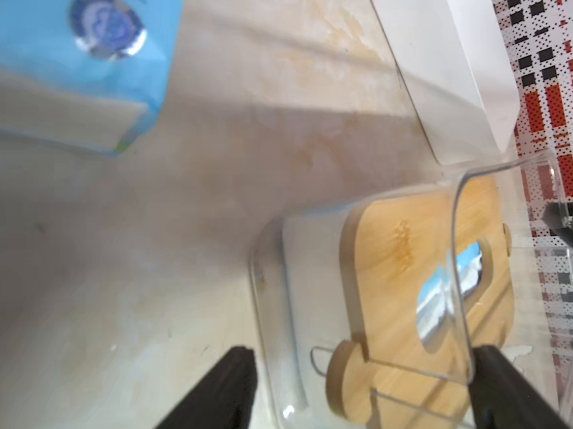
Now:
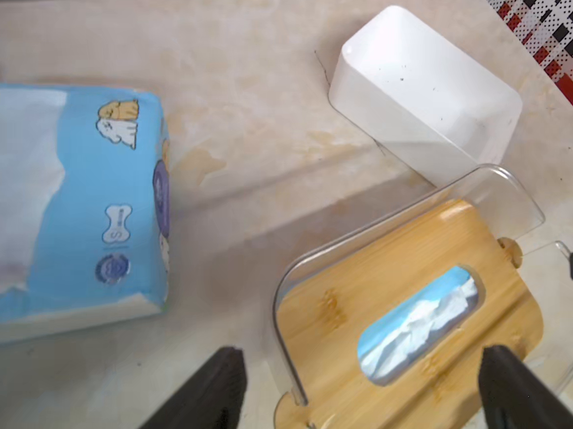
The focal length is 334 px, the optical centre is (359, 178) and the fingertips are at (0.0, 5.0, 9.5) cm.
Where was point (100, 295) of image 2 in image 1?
[68, 67]
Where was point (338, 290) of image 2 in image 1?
[410, 225]
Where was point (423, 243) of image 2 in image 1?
[466, 205]
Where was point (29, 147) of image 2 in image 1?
out of view
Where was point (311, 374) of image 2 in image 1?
[379, 323]
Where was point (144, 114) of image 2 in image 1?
out of view
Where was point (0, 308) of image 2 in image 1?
out of view
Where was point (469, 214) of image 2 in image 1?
[492, 191]
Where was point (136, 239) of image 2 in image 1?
out of view
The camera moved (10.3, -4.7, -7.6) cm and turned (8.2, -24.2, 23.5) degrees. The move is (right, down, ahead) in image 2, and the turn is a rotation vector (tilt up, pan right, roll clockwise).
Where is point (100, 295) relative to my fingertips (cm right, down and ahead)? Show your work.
Same point in image 1: (68, 67)
Lens distortion: small
With the camera's turn undone = (68, 67) rotated by (-8.2, 24.2, -23.5) degrees = (251, 206)
Shift in x = 251 - 100 = 151 px
Pixels from centre = 251 - 359 = -108 px
Depth = (focal length × move right - pixels from centre × move ahead) / shift = (334 × 10.3 - (-108) × (-7.6)) / 151 = (3440.2 - 820.8) / 151 = 2619.4 / 151 = 17.3 cm
Right of the camera ≈ -13.5 cm
Down from the camera ≈ 5.7 cm
From the fingertips = (right, down, depth) - fingertips = (-13.5, 5.7, 17.3) - (0.0, 5.0, 9.5) = (-13.5, 0.7, 7.8) cm
Between the fingers? no
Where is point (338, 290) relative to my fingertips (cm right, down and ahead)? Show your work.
Same point in image 1: (410, 225)
Lens distortion: small
With the camera's turn undone = (410, 225) rotated by (-8.2, 24.2, -23.5) degrees = (605, 225)
Shift in x = 605 - 338 = 267 px
Pixels from centre = 605 - 359 = 246 px
Depth = (focal length × move right - pixels from centre × move ahead) / shift = (334 × 10.3 - 246 × (-7.6)) / 267 = (3440.2 - (-1869.6)) / 267 = 5309.8 / 267 = 19.9 cm
Right of the camera ≈ -1.3 cm
Down from the camera ≈ 6.3 cm
From the fingertips = (right, down, depth) - fingertips = (-1.3, 6.3, 19.9) - (0.0, 5.0, 9.5) = (-1.3, 1.3, 10.4) cm
Between the fingers? no
